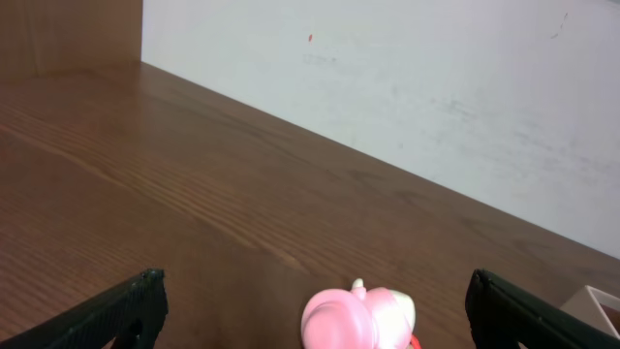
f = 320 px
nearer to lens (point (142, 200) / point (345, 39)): Point (142, 200)
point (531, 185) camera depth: 56.7cm
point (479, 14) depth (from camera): 48.5cm
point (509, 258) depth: 47.3cm
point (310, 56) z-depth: 58.8cm
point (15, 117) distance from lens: 40.3cm
